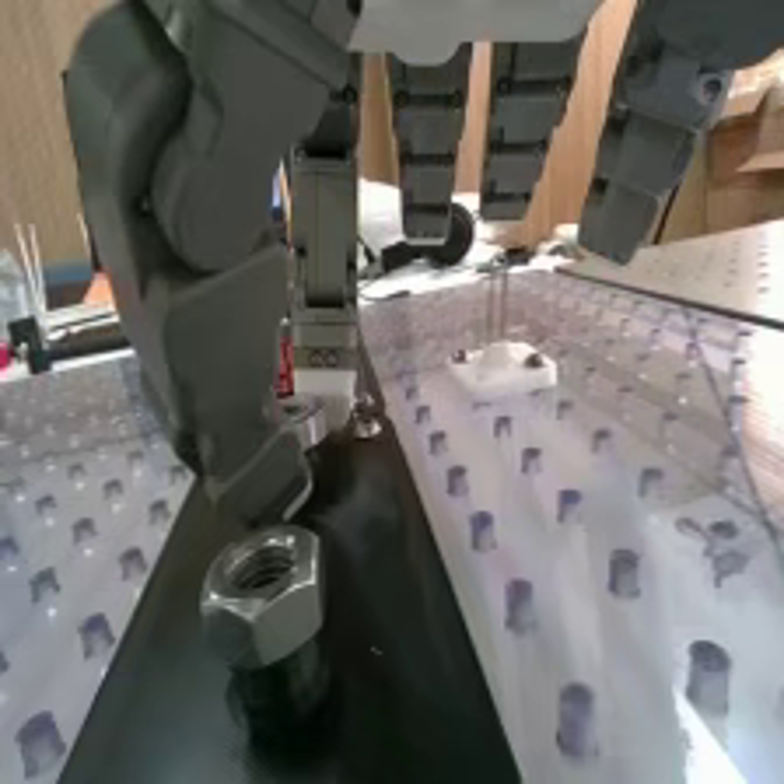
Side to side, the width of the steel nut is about 2 cm.
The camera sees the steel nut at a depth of 7 cm.
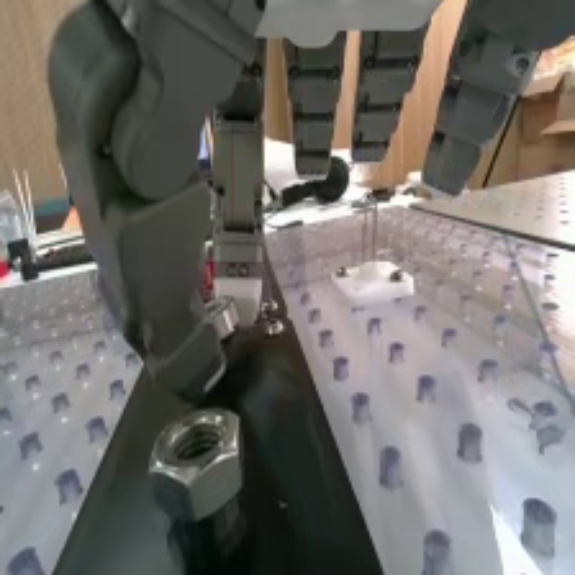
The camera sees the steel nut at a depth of 7 cm.
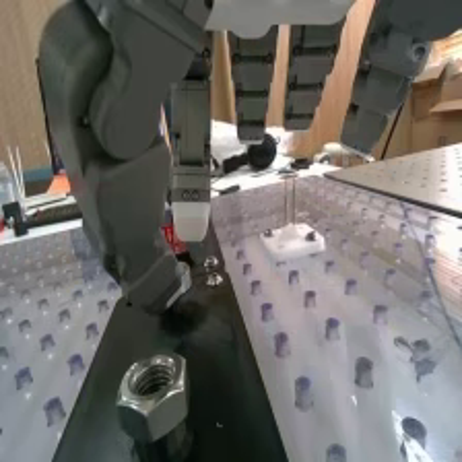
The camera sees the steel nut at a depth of 7 cm.
